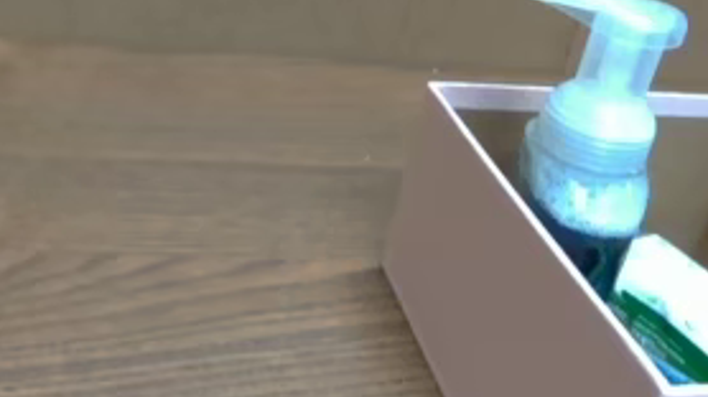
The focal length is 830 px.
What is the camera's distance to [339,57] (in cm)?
63.8

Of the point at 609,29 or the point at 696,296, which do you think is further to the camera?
the point at 696,296

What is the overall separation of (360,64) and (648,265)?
0.29 m

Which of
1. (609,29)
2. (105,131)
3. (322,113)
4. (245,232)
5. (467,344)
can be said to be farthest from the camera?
(322,113)

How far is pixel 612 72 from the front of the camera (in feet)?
1.00

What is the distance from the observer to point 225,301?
1.232 ft

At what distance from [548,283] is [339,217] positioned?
0.19 metres

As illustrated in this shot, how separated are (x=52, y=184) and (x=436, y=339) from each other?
0.22 metres

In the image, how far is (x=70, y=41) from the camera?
22.78 inches

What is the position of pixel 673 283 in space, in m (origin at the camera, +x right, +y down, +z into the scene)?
(0.150, 0.040, 0.408)

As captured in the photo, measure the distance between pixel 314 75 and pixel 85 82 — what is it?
16.7cm

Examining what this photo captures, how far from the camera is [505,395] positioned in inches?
11.85

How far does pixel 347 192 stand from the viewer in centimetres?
47.6

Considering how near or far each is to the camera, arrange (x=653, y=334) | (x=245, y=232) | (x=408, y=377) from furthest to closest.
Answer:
(x=245, y=232) > (x=653, y=334) > (x=408, y=377)

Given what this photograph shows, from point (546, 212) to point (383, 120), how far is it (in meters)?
0.26

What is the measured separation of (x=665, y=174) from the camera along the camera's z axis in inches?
17.29

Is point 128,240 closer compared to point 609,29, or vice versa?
point 609,29

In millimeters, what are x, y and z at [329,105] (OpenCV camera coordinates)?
(-18, -64, 570)

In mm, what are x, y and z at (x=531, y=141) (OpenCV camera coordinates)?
(68, -23, 329)

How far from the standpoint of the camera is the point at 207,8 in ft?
1.94

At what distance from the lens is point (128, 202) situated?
42.7 cm

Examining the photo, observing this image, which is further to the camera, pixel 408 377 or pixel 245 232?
pixel 245 232

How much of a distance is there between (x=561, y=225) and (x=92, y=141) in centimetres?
28.4
